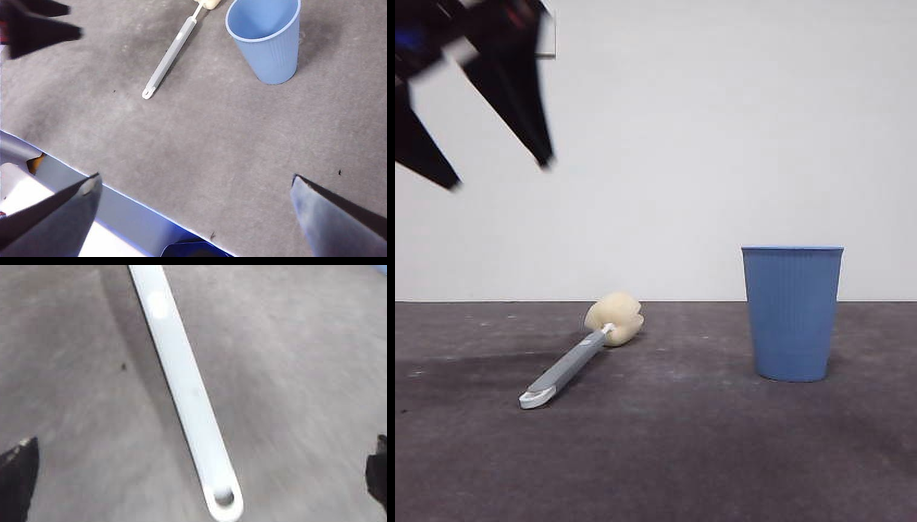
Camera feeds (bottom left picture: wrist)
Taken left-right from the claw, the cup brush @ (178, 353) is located 18 mm to the left.
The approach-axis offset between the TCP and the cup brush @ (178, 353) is 174 mm.
